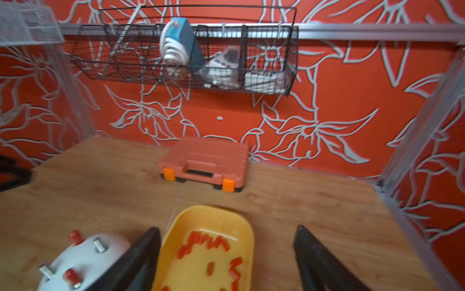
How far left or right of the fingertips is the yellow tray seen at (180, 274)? My estimate is 3.7 in left.
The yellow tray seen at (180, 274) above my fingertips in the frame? No.
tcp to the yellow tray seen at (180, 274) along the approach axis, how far 4.4 in or so.
